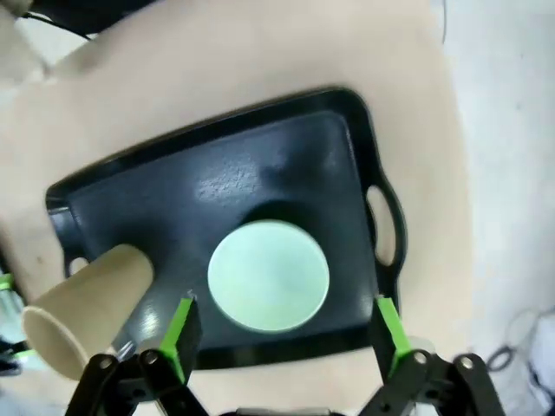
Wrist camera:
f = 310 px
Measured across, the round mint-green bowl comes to 11 centimeters.
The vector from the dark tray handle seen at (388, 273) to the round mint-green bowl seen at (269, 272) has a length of 13 centimeters.
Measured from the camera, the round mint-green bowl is 29 centimeters away.
